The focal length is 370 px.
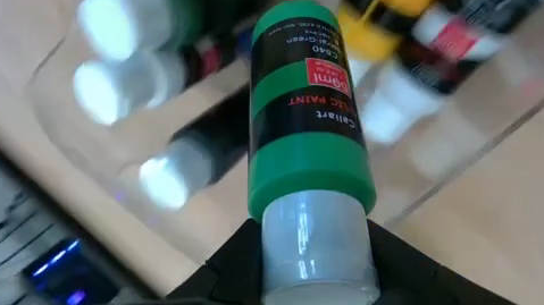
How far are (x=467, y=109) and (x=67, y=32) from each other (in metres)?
0.297

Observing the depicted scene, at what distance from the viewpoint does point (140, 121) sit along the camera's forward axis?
31.4 centimetres

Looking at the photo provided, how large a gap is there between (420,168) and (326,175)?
151 mm

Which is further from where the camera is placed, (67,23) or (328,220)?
(67,23)

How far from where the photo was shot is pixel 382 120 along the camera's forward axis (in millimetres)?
178

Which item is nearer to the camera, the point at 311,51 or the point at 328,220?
the point at 328,220

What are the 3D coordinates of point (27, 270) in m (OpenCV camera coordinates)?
(-1.446, 0.700, 2.152)

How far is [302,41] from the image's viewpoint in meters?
0.114

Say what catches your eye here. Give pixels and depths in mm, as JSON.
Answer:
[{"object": "small green paint bottle", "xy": [308, 109], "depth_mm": 97}]

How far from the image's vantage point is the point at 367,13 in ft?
0.503

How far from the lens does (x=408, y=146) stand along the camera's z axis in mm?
214

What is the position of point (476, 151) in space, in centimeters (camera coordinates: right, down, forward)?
(11.1, -0.1, 19.7)

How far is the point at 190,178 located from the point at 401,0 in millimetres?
113

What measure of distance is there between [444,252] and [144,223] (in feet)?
0.978

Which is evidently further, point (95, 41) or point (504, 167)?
point (504, 167)

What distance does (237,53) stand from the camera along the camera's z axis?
195 mm

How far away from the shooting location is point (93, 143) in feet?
1.196

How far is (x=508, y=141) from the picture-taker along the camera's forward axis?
0.613ft
